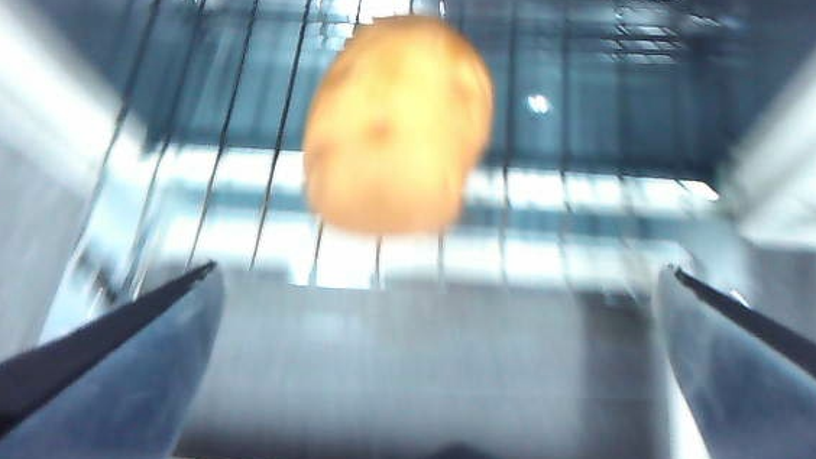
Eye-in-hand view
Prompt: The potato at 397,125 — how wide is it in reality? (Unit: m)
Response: The potato at 397,125: about 0.063 metres.

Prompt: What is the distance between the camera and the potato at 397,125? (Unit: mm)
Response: 205 millimetres or so.

